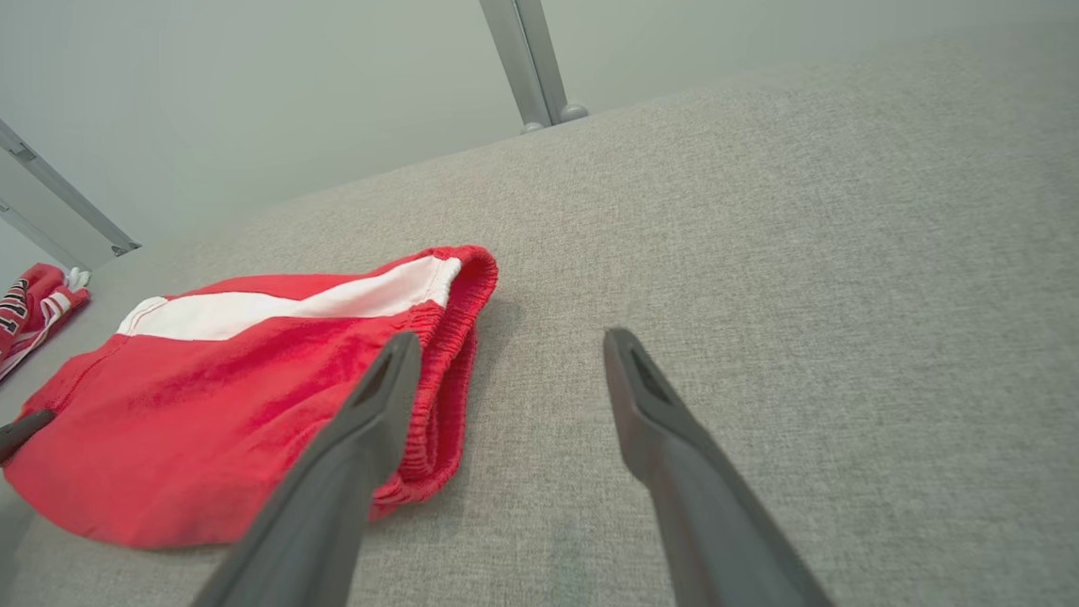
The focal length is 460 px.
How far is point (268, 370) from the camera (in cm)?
22.5
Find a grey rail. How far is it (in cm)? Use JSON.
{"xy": [26, 154], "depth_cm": 85.5}
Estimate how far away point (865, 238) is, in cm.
18.2
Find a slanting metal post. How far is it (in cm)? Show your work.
Pixel: (521, 44)
Edge pixels: (499, 53), (549, 35)
Size in pixels = sqrt((549 - 499)^2 + (53 - 35)^2) = 53 px
Physical size ≈ 6.7 cm
Distance = focal length * physical size / size in pixels = 460 * 6.7 / 53 = 58.2 cm
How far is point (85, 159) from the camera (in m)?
0.85
